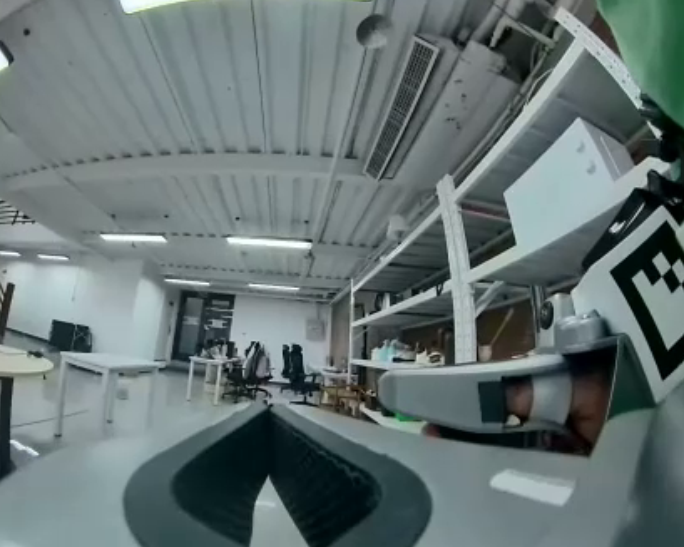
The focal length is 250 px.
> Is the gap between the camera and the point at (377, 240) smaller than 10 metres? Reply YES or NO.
YES
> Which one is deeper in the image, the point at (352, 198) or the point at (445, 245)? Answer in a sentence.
Measured from the camera, the farther of the point at (445, 245) and the point at (352, 198) is the point at (352, 198).
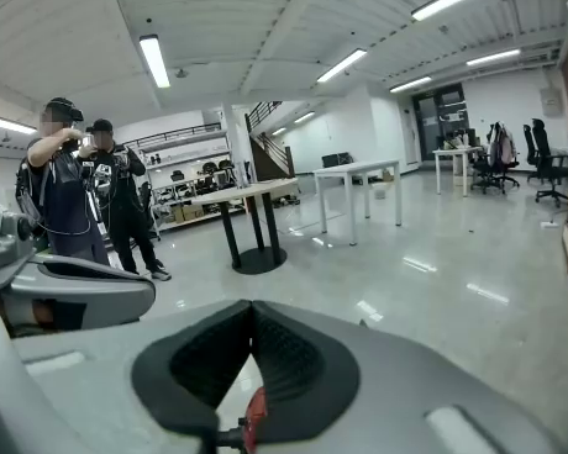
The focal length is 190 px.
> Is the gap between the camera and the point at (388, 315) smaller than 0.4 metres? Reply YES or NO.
NO
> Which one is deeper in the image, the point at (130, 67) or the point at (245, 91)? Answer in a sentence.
Measured from the camera, the farther of the point at (245, 91) and the point at (130, 67) is the point at (245, 91).
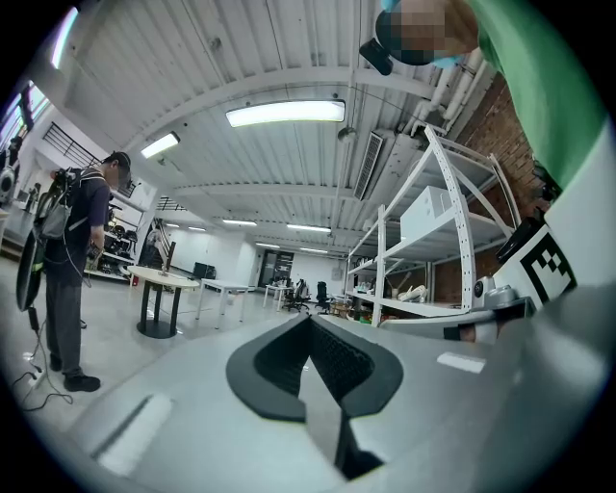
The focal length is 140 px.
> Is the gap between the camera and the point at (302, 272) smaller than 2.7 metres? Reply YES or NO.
NO
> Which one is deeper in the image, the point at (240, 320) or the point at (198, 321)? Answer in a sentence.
Measured from the camera, the farther of the point at (198, 321) and the point at (240, 320) is the point at (240, 320).
